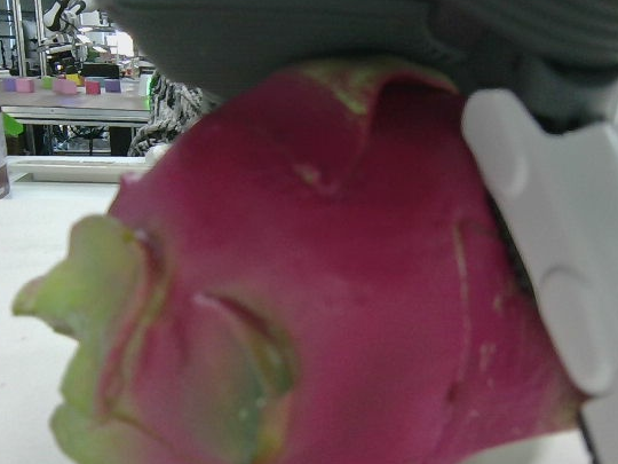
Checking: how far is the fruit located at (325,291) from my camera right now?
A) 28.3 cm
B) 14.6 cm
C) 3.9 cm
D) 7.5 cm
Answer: D
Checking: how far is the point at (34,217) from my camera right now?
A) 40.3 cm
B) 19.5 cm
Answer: A
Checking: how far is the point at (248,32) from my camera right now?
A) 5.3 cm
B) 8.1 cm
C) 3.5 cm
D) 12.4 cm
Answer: B
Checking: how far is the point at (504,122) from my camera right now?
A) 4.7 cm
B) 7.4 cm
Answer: B
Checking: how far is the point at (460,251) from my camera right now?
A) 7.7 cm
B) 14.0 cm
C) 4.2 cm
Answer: A
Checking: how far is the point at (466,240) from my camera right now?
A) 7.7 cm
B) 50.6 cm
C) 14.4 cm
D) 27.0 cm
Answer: A
